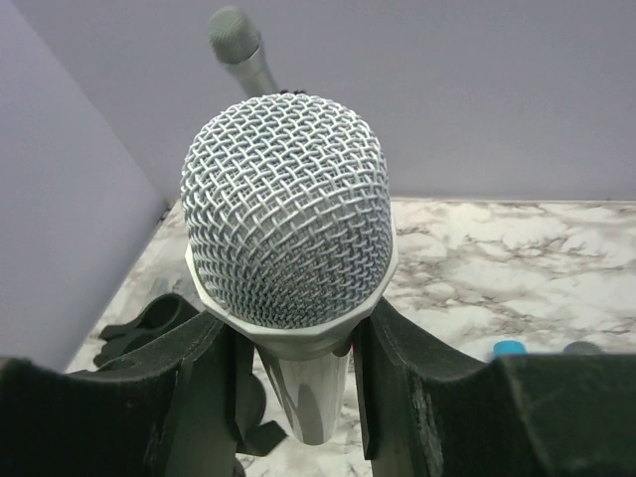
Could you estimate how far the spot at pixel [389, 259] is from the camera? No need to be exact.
100 millimetres
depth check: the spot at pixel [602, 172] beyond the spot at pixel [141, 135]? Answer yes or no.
No
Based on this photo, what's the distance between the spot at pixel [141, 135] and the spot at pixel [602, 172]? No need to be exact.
843 millimetres
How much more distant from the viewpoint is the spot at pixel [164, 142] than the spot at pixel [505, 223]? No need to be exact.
149 millimetres
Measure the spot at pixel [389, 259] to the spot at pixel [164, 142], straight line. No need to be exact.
807 millimetres
